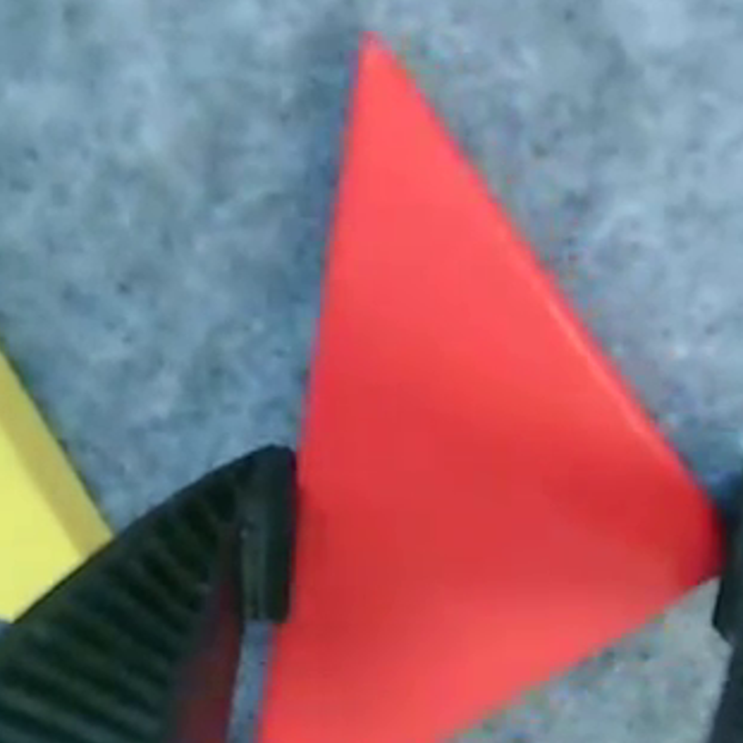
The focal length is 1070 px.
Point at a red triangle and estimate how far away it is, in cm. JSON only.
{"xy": [498, 512], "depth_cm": 11.1}
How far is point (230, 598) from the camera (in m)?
0.103
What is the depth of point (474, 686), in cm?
11.7
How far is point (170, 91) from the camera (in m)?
0.109
